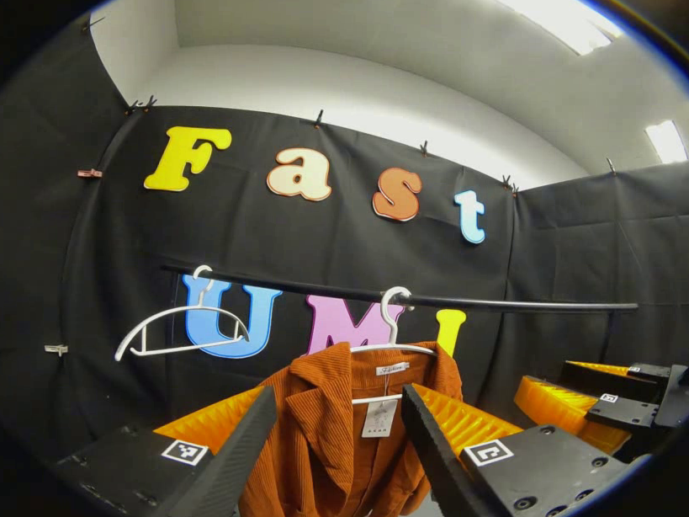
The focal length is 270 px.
the black rail near (516, 305) camera range ... 30 centimeters.
z offset point (140, 256) from point (441, 407) ... 63 centimeters.
farthest of point (419, 128) and the rust-orange shirt near (323, 454) ... Point (419, 128).
shallower of point (420, 375) and point (429, 72) ... Point (420, 375).
range to point (341, 141) ... 100 centimeters.
